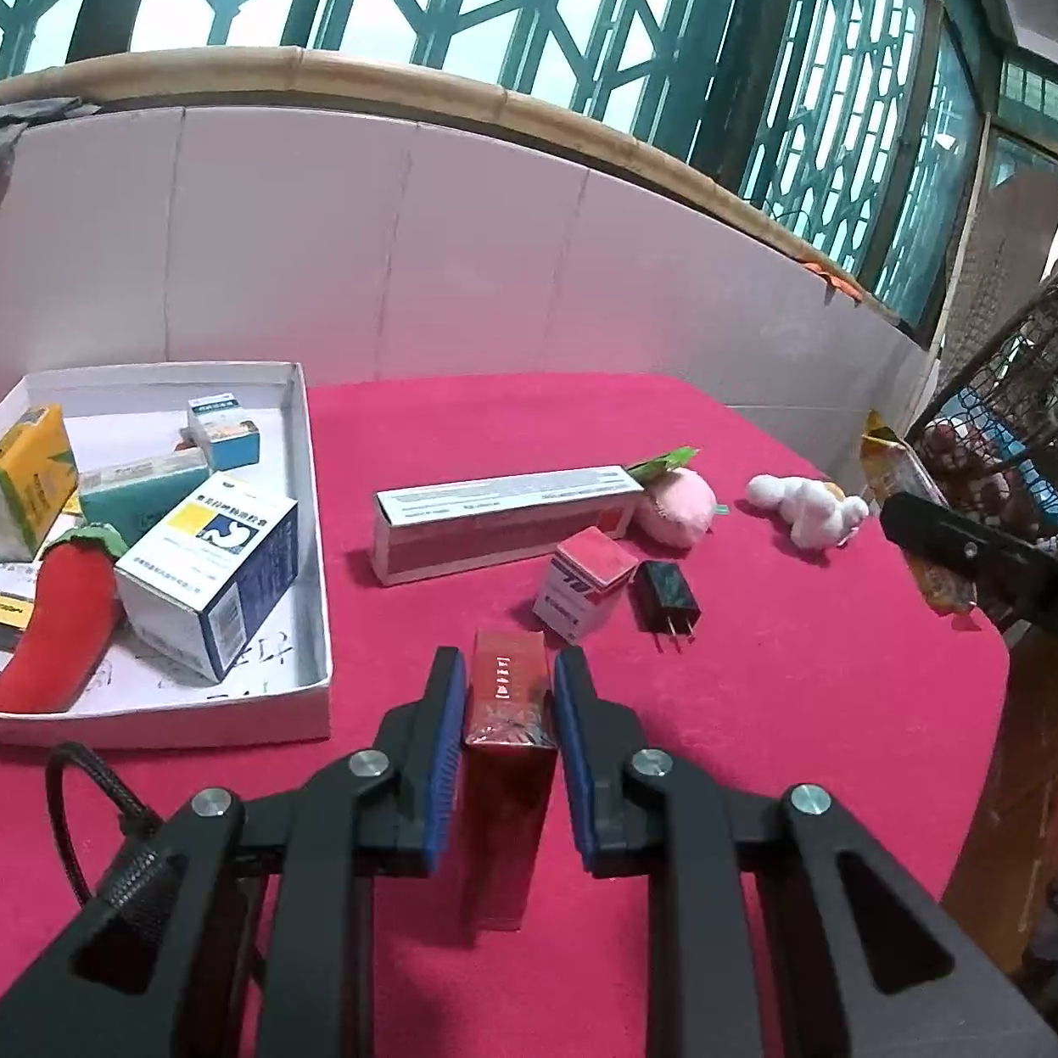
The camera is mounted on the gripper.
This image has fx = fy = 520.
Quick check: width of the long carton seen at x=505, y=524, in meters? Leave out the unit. 0.051
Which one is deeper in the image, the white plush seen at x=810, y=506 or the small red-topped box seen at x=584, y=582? white plush
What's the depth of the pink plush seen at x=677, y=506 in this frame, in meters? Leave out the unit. 0.345
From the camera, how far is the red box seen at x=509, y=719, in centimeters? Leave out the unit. 10.6
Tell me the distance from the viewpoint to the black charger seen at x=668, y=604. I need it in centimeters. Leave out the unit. 28.6
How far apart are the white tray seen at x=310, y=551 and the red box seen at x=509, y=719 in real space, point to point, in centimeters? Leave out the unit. 17.4
